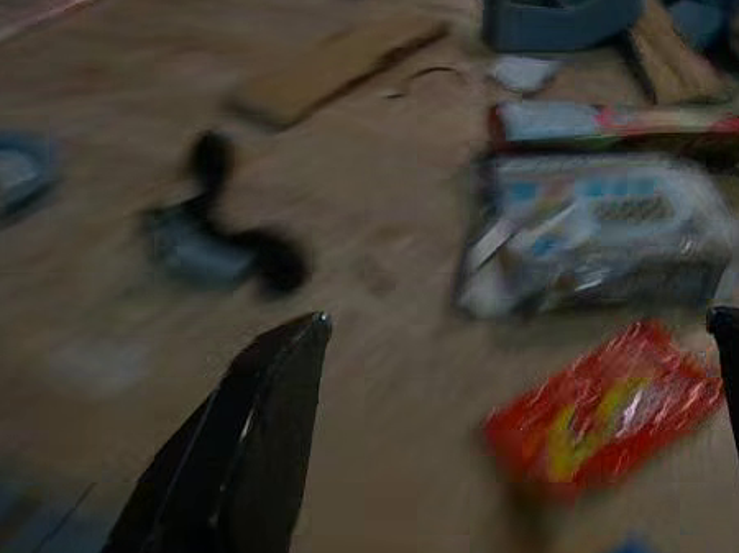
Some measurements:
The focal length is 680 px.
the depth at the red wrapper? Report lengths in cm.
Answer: 20.5 cm
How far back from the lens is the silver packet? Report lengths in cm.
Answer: 24.6 cm
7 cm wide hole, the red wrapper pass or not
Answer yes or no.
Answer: yes
